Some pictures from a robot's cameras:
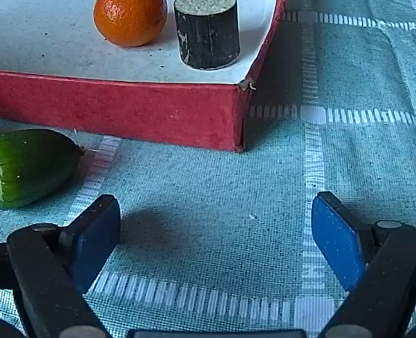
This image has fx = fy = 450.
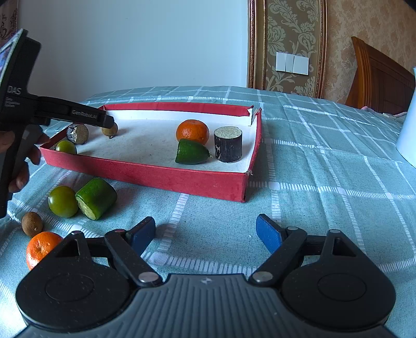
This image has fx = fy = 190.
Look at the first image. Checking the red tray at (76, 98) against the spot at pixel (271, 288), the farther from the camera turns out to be the red tray at (76, 98).
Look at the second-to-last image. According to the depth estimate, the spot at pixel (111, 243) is 141 mm from the camera.
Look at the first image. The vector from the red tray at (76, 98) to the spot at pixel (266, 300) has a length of 114 mm.
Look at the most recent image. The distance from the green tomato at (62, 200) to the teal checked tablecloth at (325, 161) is 327 mm.
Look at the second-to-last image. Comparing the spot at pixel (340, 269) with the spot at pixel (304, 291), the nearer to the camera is the spot at pixel (340, 269).
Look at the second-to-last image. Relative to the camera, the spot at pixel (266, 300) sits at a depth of 146 mm.
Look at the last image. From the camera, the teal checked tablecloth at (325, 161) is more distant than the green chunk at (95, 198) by 85 mm.
